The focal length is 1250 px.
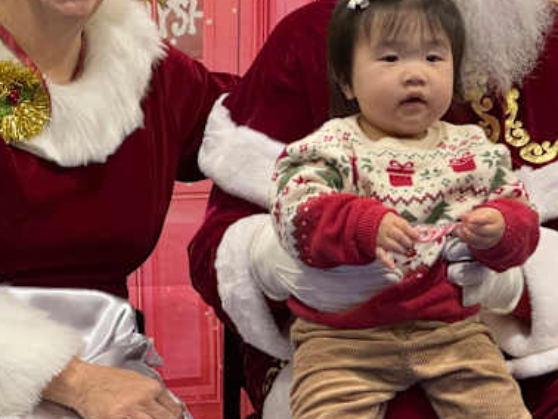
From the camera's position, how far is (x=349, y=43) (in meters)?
2.20

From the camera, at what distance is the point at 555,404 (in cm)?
231

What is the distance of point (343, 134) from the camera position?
7.06 ft

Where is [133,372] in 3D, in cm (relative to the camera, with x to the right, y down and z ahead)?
(-27, 30, 234)

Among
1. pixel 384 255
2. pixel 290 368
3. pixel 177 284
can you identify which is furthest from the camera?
pixel 177 284

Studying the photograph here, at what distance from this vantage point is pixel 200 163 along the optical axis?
2.59m

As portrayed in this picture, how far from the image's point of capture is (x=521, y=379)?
2369 mm

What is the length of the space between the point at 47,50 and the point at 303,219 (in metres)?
0.77

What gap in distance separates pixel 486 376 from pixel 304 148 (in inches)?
19.5

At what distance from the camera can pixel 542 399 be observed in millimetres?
2341

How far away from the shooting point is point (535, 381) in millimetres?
2371

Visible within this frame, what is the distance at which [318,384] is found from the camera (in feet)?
6.94

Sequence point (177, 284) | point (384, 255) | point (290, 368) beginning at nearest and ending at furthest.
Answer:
point (384, 255) → point (290, 368) → point (177, 284)

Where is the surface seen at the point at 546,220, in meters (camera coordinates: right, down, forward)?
(0.53, 0.02, 2.50)

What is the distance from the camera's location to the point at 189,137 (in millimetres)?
2700

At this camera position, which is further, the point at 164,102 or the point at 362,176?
the point at 164,102

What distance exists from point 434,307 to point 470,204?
0.60ft

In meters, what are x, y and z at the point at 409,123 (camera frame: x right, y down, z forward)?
(0.22, -0.15, 2.13)

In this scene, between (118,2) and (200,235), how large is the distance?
1.78 ft

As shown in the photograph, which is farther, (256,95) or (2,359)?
(256,95)

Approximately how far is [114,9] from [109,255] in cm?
54

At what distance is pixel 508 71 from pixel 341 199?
719 millimetres
